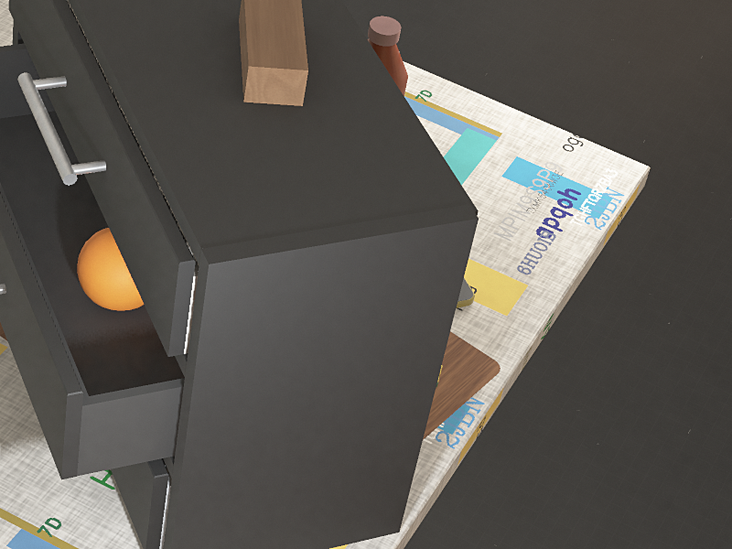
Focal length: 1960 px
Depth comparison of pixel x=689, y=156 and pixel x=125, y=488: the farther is pixel x=689, y=156.
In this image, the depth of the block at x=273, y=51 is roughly 1.5 m.
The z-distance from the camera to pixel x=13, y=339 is 1.5 m.
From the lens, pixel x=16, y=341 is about 1.5 m away.
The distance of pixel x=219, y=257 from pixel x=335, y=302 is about 0.1 m.
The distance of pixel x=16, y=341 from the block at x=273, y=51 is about 0.3 m.
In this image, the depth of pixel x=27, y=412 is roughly 1.7 m.
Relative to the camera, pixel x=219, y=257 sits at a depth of 1.3 m.
